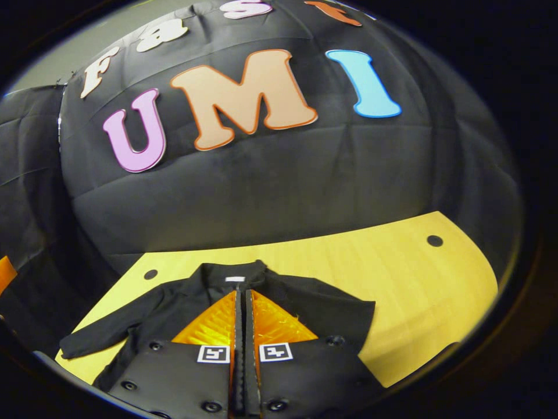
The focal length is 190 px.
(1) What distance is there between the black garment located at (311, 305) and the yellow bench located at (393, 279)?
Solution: around 193 mm
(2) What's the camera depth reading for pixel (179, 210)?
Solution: around 578 mm
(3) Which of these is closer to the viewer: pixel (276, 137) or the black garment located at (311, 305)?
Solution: the black garment located at (311, 305)
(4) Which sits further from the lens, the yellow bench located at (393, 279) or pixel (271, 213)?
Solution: pixel (271, 213)
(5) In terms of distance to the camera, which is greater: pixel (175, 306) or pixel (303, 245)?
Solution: pixel (303, 245)
